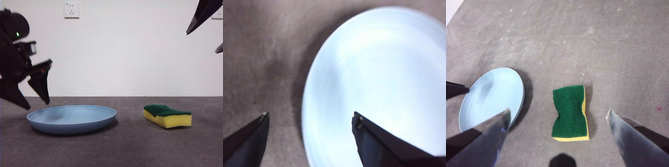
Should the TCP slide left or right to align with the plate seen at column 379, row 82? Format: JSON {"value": "right"}
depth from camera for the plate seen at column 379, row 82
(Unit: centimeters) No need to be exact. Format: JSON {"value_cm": 20}
